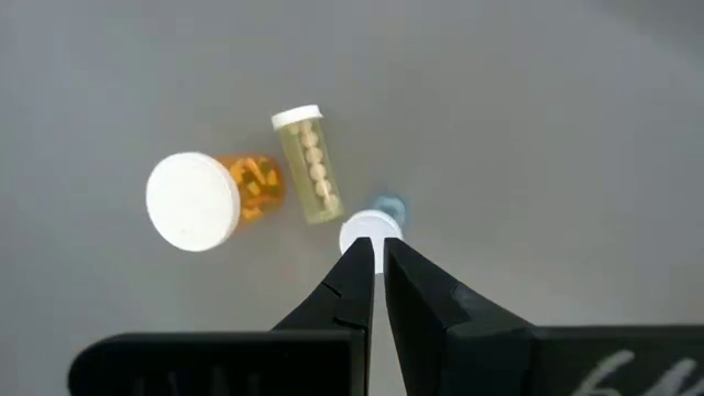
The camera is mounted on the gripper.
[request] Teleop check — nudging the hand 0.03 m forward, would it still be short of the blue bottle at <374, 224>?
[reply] Yes
